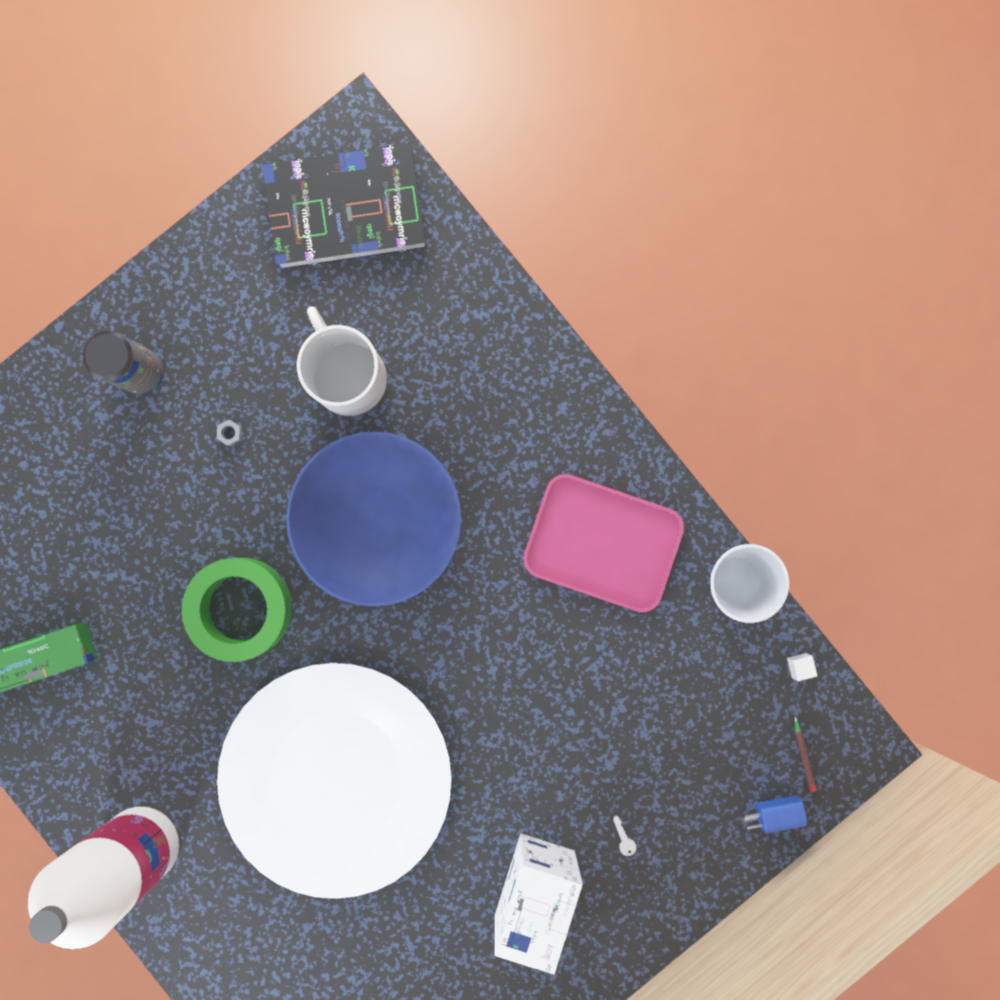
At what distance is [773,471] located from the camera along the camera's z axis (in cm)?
211.2

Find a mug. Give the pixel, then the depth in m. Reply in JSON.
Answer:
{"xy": [341, 368], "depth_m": 1.486}

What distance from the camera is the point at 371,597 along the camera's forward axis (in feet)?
4.715

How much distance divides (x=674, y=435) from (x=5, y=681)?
3.690 feet

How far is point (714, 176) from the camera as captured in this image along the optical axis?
83.74 inches

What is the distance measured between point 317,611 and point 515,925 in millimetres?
416

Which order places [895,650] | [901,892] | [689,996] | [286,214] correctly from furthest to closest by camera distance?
[895,650], [286,214], [689,996], [901,892]

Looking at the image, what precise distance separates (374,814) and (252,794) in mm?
141

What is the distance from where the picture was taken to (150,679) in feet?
4.850

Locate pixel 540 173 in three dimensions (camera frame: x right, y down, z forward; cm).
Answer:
(6.7, -54.3, 212.7)

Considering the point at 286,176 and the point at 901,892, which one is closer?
the point at 901,892

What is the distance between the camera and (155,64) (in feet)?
6.992

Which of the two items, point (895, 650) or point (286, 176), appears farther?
point (895, 650)

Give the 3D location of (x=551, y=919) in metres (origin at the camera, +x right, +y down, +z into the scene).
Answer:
(0.053, 0.435, 1.327)

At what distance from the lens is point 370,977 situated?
1.468m

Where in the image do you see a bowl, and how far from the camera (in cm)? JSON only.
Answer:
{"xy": [373, 518], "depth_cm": 148.0}

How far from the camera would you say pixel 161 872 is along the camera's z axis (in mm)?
1405

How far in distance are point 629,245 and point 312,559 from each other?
3.079ft

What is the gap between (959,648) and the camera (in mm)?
2103
